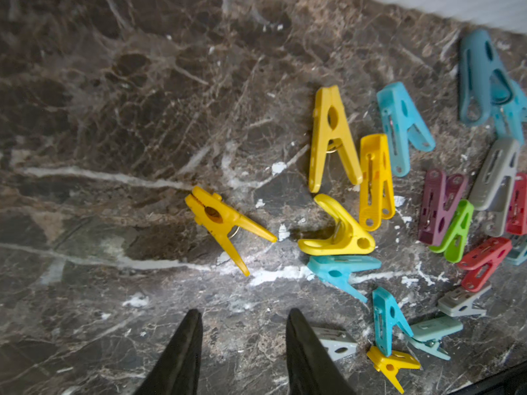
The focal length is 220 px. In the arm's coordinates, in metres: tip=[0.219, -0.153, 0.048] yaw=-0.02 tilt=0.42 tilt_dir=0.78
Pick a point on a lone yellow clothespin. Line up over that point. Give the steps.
Lone yellow clothespin: at (224, 222)
Spot straight below the gripper: (222, 274)
Offset right in the image ≈ -0.001 m
Offset up in the image ≈ 0.034 m
Image right, in the arm's axes = (cos(yaw), sin(yaw)) = (cos(-0.02), sin(-0.02)) = (1.000, -0.020)
Image up, in the arm's axes = (-sin(yaw), cos(yaw)) = (0.020, 1.000)
Move = offset right * image right + offset up * image up = -0.001 * (1.000, -0.020) + 0.034 * (0.020, 1.000) = (0.000, 0.034) m
Goal = tip + move = (0.219, -0.153) + (0.000, 0.034) = (0.219, -0.119) m
Distance to move = sqrt(0.000^2 + 0.034^2) = 0.034 m
Lined up to begin with (within 0.02 m)? 0.034 >= 0.02, so no
